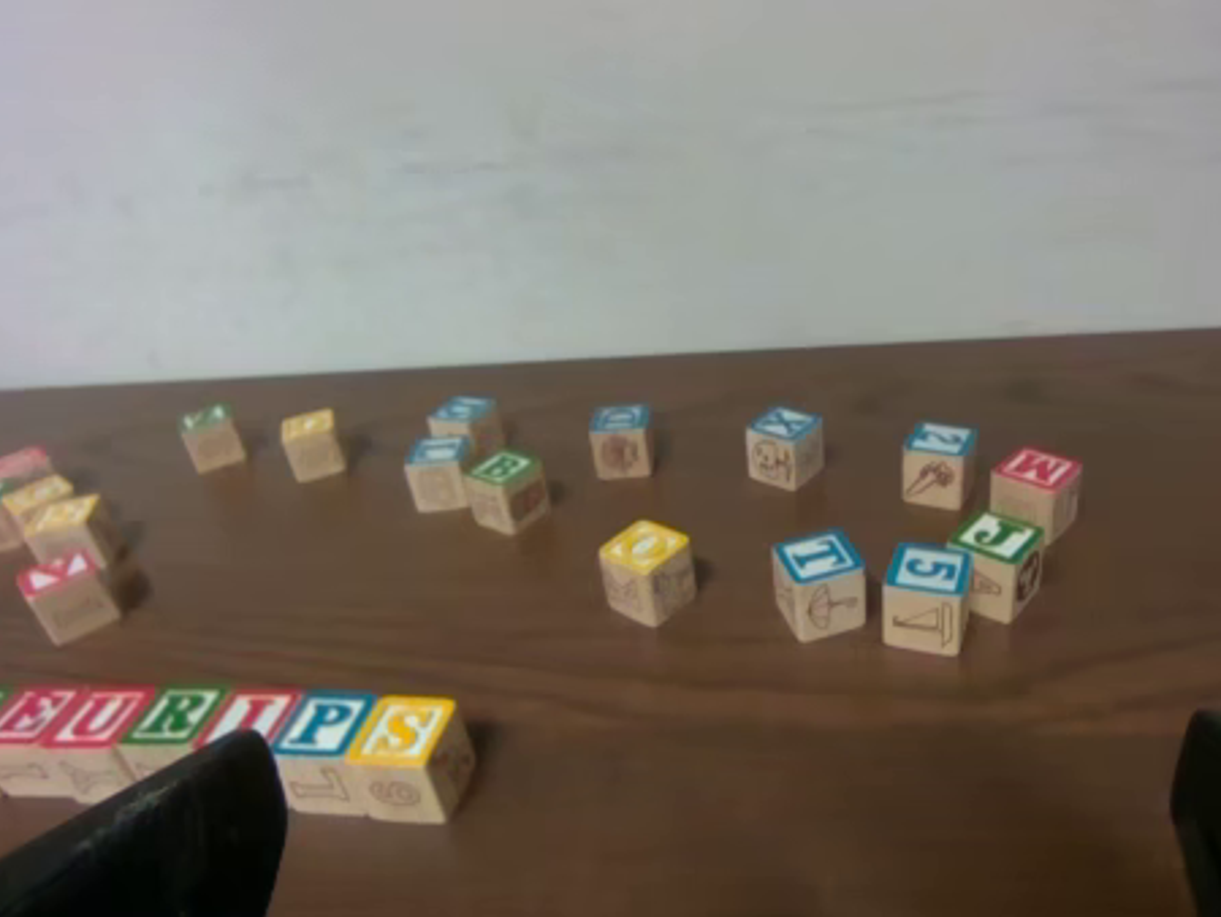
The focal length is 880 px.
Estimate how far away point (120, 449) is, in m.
0.599
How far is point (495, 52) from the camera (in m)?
0.547
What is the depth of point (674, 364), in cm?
61.7
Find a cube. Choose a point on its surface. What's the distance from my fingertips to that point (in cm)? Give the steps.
Where the fingertips would meet: at (708, 807), depth ≈ 9.5 cm
Cube: at (926, 581), depth ≈ 33.9 cm
Ahead = object depth - fingertip depth = 33.9 - 9.5 = 24.4 cm
Right of the fingertips ≈ 8.3 cm
Down from the fingertips ≈ 0.3 cm
Distance = √(ahead² + right² + down²) = √(24.4² + 8.3² + 0.3²) = 25.8 cm
